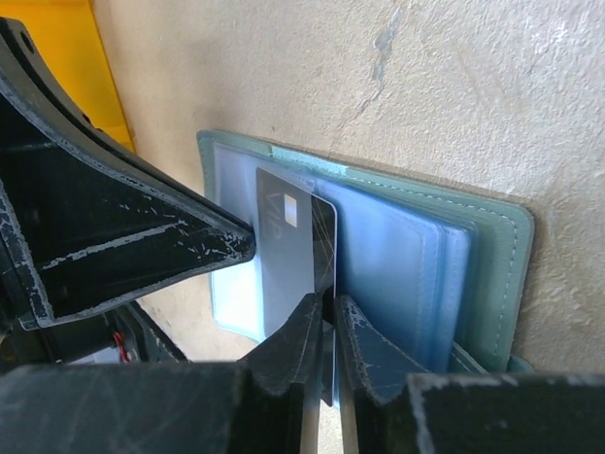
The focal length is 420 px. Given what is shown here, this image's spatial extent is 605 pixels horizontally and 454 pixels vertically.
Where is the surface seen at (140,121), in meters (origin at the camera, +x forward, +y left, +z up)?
(0.277, 0.103, 0.067)

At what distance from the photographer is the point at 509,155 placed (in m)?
0.094

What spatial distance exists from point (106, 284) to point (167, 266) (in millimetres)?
23

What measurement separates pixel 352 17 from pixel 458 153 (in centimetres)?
5.0

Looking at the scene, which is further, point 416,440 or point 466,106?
point 466,106

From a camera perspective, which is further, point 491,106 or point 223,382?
point 491,106

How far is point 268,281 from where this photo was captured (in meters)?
0.185

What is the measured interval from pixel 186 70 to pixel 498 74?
0.159 m

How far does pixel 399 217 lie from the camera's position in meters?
0.117

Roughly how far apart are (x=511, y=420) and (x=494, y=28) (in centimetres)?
8.7

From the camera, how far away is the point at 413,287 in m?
0.116

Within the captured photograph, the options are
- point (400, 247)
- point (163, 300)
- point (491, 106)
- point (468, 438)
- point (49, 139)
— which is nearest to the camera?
point (468, 438)

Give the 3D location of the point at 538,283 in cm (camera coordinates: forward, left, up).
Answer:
(9.6, -5.7, -1.4)

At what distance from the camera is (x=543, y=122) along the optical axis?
8.6 centimetres

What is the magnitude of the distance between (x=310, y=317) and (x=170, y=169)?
180 mm

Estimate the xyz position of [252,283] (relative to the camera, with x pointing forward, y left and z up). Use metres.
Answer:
(0.199, 0.023, -0.026)

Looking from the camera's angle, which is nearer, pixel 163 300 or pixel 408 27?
pixel 408 27

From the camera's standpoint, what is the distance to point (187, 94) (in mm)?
214

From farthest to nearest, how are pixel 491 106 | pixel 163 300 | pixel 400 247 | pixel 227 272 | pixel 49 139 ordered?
pixel 163 300
pixel 227 272
pixel 49 139
pixel 400 247
pixel 491 106

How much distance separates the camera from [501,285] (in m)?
0.101

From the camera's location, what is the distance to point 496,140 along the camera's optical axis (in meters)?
0.095

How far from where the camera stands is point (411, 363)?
0.263 feet

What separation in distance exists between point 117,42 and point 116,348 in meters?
0.360
